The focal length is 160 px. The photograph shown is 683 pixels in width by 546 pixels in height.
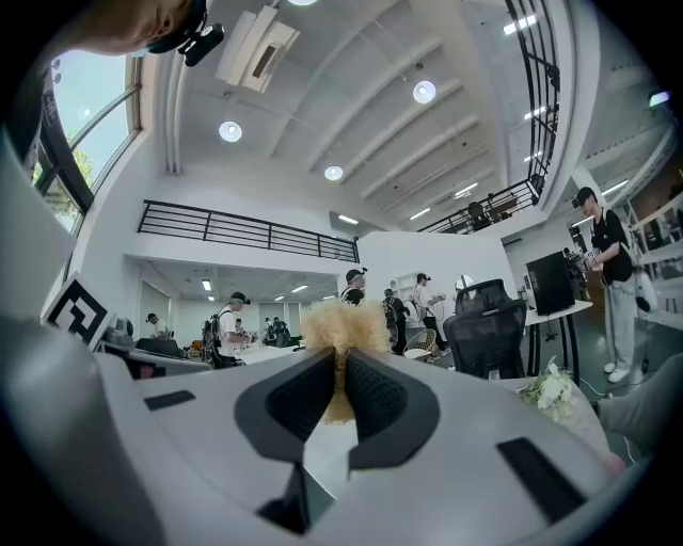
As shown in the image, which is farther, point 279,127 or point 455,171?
point 455,171

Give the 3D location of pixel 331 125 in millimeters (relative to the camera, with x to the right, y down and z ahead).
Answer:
(-279, -3970, 3595)

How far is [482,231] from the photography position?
11.820 ft

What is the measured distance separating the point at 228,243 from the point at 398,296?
4.220 meters

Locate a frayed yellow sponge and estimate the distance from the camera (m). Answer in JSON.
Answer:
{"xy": [343, 326], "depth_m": 0.106}

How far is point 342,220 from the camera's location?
19.217 ft

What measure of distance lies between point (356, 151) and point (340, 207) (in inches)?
77.90

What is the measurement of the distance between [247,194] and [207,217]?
4.013ft

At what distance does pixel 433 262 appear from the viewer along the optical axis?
349.7 cm

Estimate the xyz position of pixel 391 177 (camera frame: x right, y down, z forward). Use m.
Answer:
(1.797, -3.264, 5.225)

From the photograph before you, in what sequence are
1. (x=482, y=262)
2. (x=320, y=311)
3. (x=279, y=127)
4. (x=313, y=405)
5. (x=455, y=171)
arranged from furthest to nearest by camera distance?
(x=455, y=171) → (x=279, y=127) → (x=482, y=262) → (x=320, y=311) → (x=313, y=405)

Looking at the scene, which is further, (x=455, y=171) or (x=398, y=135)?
(x=455, y=171)

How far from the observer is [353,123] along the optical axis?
3.567m

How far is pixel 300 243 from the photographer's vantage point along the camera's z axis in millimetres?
4316

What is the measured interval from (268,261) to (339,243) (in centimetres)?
246.2

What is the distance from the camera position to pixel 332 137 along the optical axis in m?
3.772

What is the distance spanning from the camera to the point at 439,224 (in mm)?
4891

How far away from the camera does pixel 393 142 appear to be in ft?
13.632
